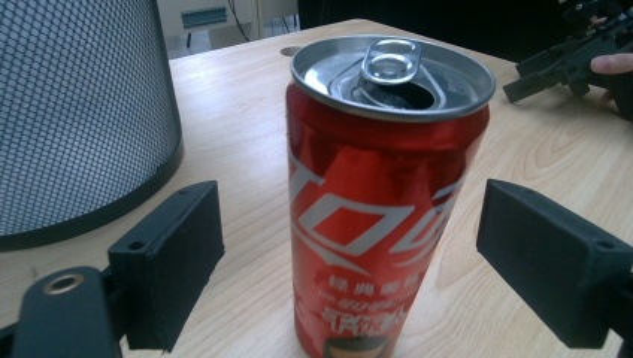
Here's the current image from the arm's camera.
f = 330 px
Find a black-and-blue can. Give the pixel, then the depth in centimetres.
I can't spot any black-and-blue can.
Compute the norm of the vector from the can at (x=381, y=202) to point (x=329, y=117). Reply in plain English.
Approximately 2.9 centimeters.
